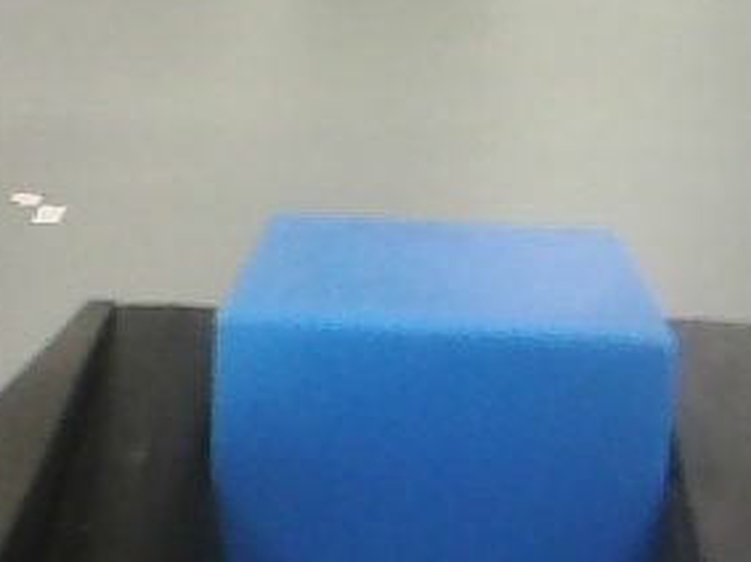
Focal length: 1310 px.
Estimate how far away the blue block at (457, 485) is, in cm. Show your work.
Physical span ≈ 3.2 cm
Opposite edges: (215, 475), (661, 495)
Span in pixels = √((661 − 215)² + (495 − 475)²) = 446 px
Distance = focal length × physical span / span in pixels = 1310 × 3.2 / 446 = 9.4 cm
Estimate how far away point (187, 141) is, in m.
2.60
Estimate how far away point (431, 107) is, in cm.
276.5
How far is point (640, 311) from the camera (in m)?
0.09
